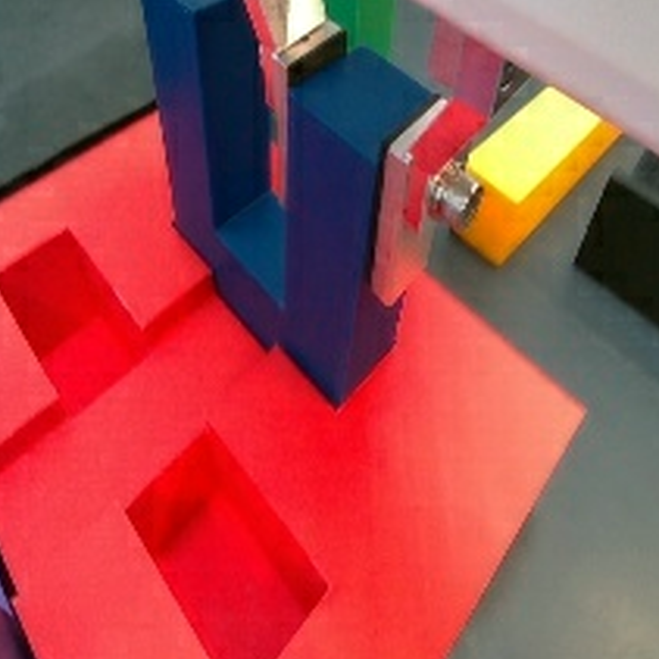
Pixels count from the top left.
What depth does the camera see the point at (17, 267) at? approx. 204 mm
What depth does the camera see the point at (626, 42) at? approx. 61 mm
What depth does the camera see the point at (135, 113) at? approx. 347 mm
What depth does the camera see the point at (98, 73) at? approx. 331 mm
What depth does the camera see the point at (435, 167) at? approx. 111 mm
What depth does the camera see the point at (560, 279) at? approx. 284 mm
